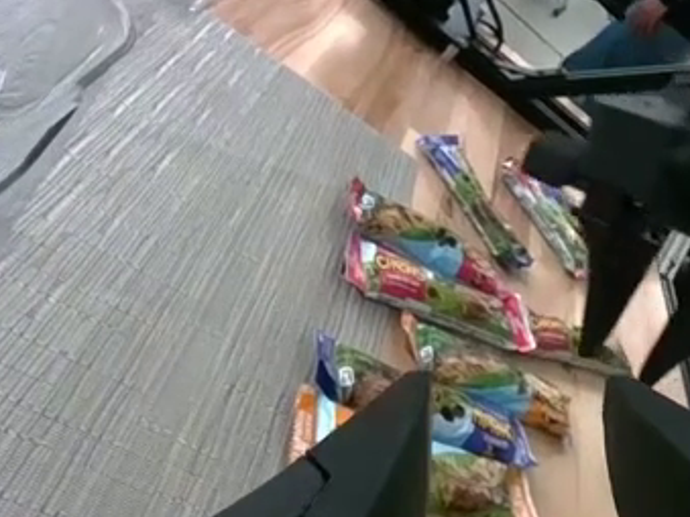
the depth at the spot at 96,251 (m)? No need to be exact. 0.30 m
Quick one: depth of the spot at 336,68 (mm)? 530 mm
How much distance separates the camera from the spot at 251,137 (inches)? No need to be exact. 16 in
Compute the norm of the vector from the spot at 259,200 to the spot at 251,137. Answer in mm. 52 mm
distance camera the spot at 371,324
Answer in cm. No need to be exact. 36 cm
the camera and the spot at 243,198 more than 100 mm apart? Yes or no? yes
